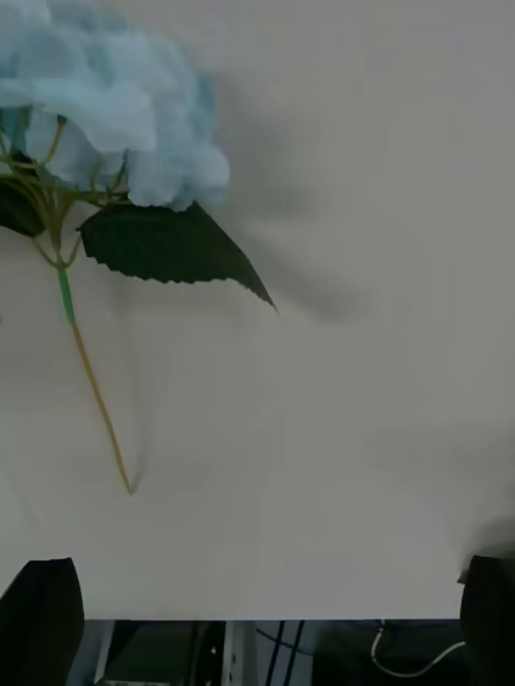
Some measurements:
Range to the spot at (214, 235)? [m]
Roughly 0.196 m.
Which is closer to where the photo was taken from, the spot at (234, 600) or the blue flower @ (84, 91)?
The blue flower @ (84, 91).
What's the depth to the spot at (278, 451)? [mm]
Roughly 294 mm.
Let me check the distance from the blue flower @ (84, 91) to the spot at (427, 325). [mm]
Roughly 185 mm.
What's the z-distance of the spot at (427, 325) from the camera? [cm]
Roughly 24.4 cm.
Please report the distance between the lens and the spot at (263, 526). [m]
Roughly 0.322 m.
